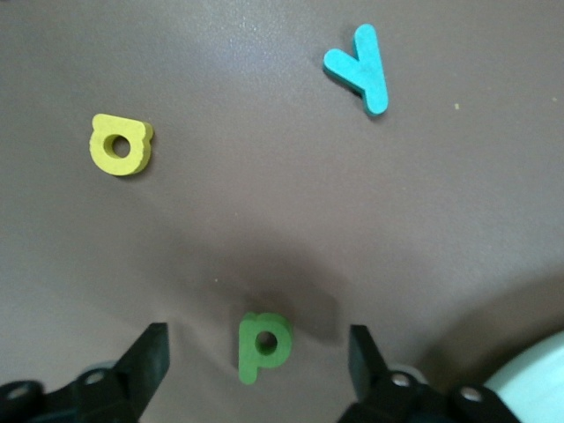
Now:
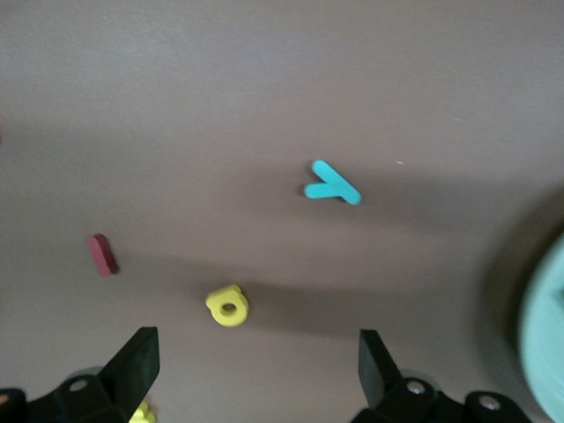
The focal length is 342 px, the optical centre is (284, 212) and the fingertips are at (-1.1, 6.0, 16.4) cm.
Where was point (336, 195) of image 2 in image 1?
[359, 84]
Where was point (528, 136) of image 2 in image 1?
out of view
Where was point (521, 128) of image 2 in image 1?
out of view
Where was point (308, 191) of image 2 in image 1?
[330, 57]
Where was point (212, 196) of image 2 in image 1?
out of view
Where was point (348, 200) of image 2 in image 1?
[370, 102]
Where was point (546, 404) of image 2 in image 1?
out of view
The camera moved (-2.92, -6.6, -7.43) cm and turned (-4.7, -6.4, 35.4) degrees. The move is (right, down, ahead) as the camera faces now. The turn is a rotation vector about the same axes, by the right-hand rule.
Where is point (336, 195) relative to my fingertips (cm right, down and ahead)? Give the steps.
Match in image 1: (359, 84)
Lens distortion: small
With the camera's turn undone = (359, 84) rotated by (4.7, 6.4, -35.4) degrees = (298, 17)
Parallax in y = 17 - 195 = -178 px
Pixels from centre = 17 - 212 = -195 px
Depth = (focal length * move down - pixels from centre * move ahead) / parallax = (342 * (-6.6) - (-195) * (-7.43)) / (-178) = (-2257.2 - 1448.85) / (-178) = -3706.05 / (-178) = 20.8 cm
Right of the camera = (x - centre x) * depth / focal length = (336 - 284) * 20.8 / 342 = 3.2 cm
Down from the camera = (y - centre y) * depth / focal length = (195 - 212) * 20.8 / 342 = -1.0 cm
From the fingertips = (right, down, depth) - fingertips = (3.2, -1.0, 20.8) - (-1.1, 6.0, 16.4) = (4.3, -7.0, 4.4) cm
Between the fingers? no
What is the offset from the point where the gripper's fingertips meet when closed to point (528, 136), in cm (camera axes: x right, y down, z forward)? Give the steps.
Match in image 1: out of view, so can't triangulate
Depth ~ 20.0 cm
Right of the camera ~ 14.5 cm
Down from the camera ~ -4.5 cm
From the fingertips = (right, down, depth) - fingertips = (14.5, -4.5, 20.0) - (-1.1, 6.0, 16.4) = (15.6, -10.5, 3.6) cm
Between the fingers? no
